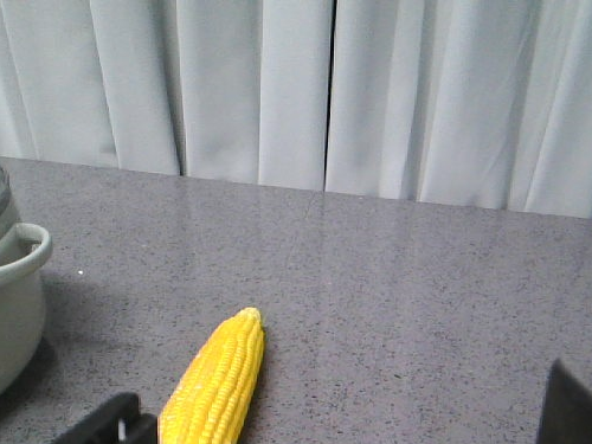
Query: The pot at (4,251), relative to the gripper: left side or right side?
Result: left
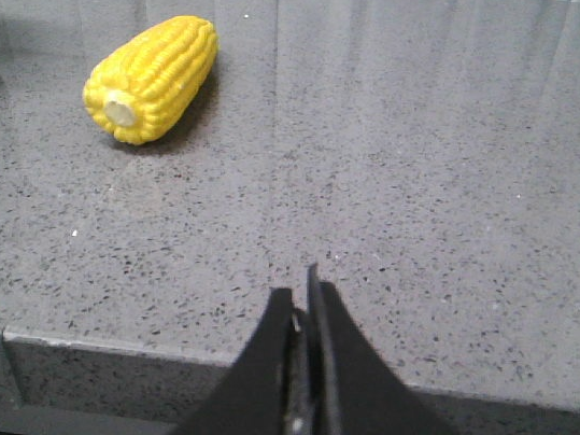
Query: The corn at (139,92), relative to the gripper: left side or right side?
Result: left
